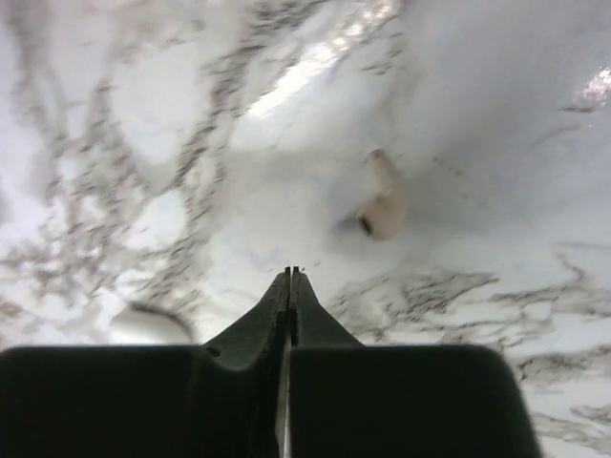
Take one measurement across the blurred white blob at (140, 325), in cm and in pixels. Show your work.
Physical span ~ 5.9 cm
Opposite edges: (109, 324), (188, 328)
Span in the image = sqrt((188 - 109)**2 + (328 - 324)**2) = 79 px
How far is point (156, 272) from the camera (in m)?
0.238
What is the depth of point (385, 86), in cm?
11.7
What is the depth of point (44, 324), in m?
0.396
